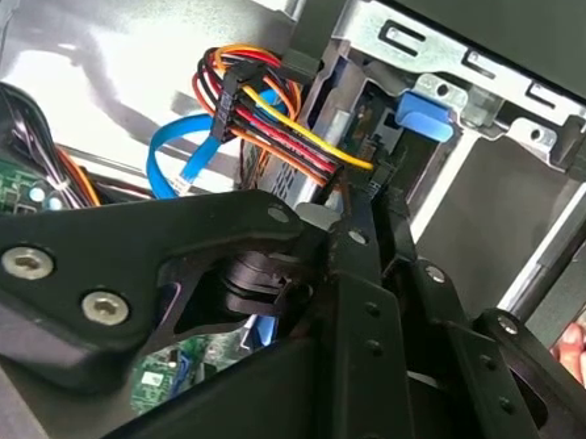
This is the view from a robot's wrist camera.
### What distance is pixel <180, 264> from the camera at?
Approximately 3.7in

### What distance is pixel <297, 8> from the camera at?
Approximately 4.9in

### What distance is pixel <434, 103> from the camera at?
Approximately 6.0in

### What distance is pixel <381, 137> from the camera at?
Approximately 6.3in

